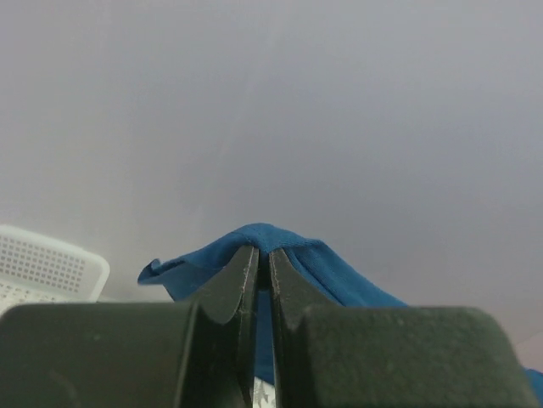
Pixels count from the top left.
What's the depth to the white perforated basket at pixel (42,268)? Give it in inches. 24.3 inches
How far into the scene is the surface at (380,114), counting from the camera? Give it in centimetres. 46.3 centimetres
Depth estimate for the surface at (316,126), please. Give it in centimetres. 47.5 centimetres
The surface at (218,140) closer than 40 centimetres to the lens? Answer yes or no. no
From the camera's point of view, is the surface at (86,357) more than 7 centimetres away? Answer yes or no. no
